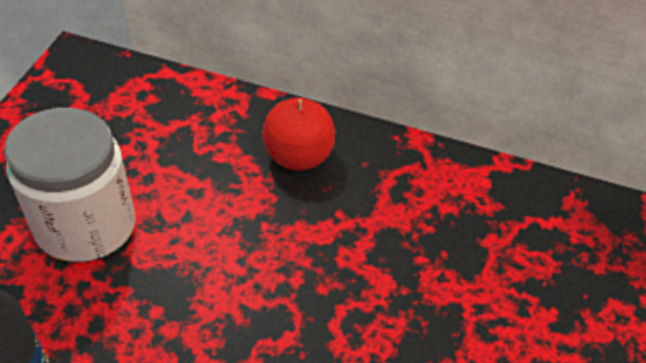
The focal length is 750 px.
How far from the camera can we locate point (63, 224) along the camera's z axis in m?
0.583

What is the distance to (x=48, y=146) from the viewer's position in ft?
1.876

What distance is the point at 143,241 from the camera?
2.107ft

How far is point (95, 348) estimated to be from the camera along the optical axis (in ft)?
1.878

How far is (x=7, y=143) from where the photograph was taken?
22.51 inches

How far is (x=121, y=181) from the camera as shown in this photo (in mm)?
599

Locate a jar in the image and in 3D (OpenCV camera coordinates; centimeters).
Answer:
(70, 183), at (-18.0, 0.3, 55.7)
